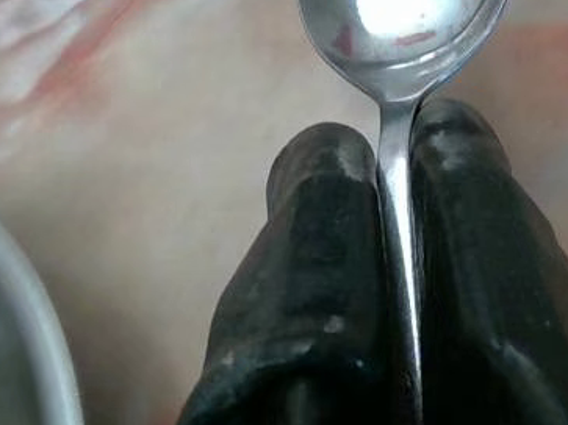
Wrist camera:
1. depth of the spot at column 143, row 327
14cm.
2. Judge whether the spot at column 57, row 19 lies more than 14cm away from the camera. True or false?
True.
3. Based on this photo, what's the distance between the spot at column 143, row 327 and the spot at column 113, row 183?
5cm.
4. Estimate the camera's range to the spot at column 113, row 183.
18cm.
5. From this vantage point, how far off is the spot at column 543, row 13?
17cm.
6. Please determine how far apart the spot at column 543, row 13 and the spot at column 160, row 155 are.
11cm.
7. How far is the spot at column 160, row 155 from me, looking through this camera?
18cm.
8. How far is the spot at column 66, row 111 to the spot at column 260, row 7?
7cm.
